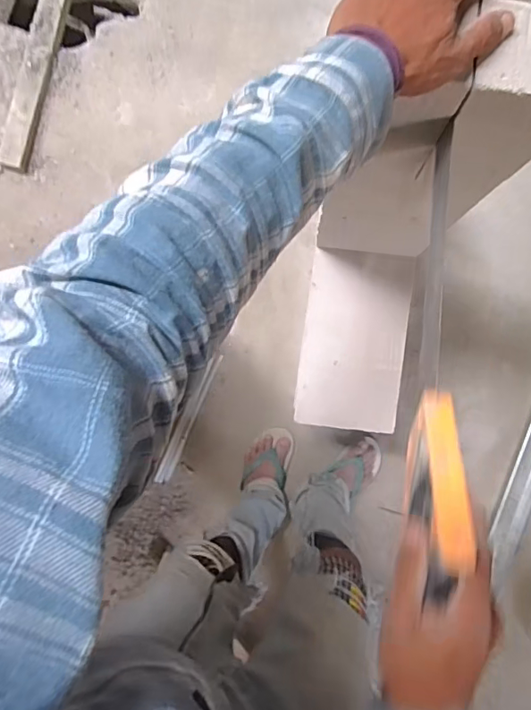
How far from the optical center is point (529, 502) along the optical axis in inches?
48.66

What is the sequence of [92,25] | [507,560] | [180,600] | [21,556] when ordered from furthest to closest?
[92,25]
[507,560]
[180,600]
[21,556]

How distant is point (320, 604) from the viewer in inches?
26.27

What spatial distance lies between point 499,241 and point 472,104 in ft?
3.371

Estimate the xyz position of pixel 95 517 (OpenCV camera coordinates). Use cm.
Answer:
(-4.5, 4.4, 15.0)

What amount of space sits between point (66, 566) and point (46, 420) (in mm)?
44

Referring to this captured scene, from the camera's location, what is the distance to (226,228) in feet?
0.761

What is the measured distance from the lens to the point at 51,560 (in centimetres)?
14.7

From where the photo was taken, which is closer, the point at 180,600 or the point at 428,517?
the point at 428,517

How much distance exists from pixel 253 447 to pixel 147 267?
108.2cm

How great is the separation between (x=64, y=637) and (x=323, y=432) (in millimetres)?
1140

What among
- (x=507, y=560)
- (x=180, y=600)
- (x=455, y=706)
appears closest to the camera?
(x=455, y=706)

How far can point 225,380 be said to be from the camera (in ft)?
4.240

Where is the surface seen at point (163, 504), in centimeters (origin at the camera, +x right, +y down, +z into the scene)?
(-23.8, 36.3, 130.6)

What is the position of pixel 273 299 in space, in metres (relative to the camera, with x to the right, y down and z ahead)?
(0.028, -0.144, 1.258)

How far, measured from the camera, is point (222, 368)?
4.225ft

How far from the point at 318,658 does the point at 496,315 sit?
104.7 cm

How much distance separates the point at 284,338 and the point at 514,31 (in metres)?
0.971

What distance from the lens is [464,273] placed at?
1.303 metres

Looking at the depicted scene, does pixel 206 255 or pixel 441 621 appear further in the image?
pixel 441 621

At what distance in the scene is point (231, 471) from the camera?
131.7 centimetres

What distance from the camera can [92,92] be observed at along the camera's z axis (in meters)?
1.300
